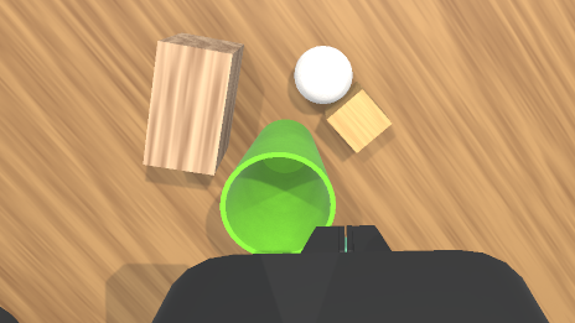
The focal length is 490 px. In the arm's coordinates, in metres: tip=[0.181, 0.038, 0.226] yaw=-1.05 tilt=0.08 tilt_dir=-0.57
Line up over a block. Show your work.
Block: at (357, 118)
Going straight down, the gripper lands at: (321, 98)
Gap right in the picture ≈ 0.025 m
Gap up in the picture ≈ -0.007 m
Picture right, in the arm's axes = (cos(yaw), sin(yaw)) = (cos(-1.05), sin(-1.05)) = (0.498, -0.867)
Picture up, in the arm's axes = (-sin(yaw), cos(yaw)) = (0.867, 0.498)
Move = gap right × picture right + gap up × picture up = 0.025 × (0.498, -0.867) + (-0.007) × (0.867, 0.498) = (0.006, -0.025) m
Target = tip + move = (0.181, 0.038) + (0.006, -0.025) = (0.187, 0.013) m
Distance to move = √(0.006² + (-0.025)²) = 0.026 m
Lined up before moving (within 0.02 m)? 0.026 ≥ 0.02, so no
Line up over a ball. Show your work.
Ball: at (324, 74)
Going straight down, the gripper lands at: (321, 98)
Gap right in the picture ≈ 0.002 m
Gap up in the picture ≈ 0.027 m
Picture right, in the arm's axes = (cos(yaw), sin(yaw)) = (cos(-1.05), sin(-1.05)) = (0.498, -0.867)
Picture up, in the arm's axes = (-sin(yaw), cos(yaw)) = (0.867, 0.498)
Move = gap right × picture right + gap up × picture up = 0.002 × (0.498, -0.867) + 0.027 × (0.867, 0.498) = (0.024, 0.012) m
Target = tip + move = (0.181, 0.038) + (0.024, 0.012) = (0.205, 0.050) m
Distance to move = √(0.024² + 0.012²) = 0.027 m
Lined up before moving (within 0.02 m)? 0.027 ≥ 0.02, so no
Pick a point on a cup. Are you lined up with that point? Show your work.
Cup: at (278, 192)
Going straight down, the gripper lands at: (321, 98)
Gap right in the picture ≈ -0.036 m
Gap up in the picture ≈ -0.060 m
Picture right, in the arm's axes = (cos(yaw), sin(yaw)) = (cos(-1.05), sin(-1.05)) = (0.498, -0.867)
Picture up, in the arm's axes = (-sin(yaw), cos(yaw)) = (0.867, 0.498)
Move = gap right × picture right + gap up × picture up = -0.036 × (0.498, -0.867) + (-0.060) × (0.867, 0.498) = (-0.070, 0.001) m
Target = tip + move = (0.181, 0.038) + (-0.070, 0.001) = (0.111, 0.039) m
Distance to move = √((-0.070)² + 0.001²) = 0.070 m
Lined up (within 0.02 m)? 0.070 ≥ 0.02, so no
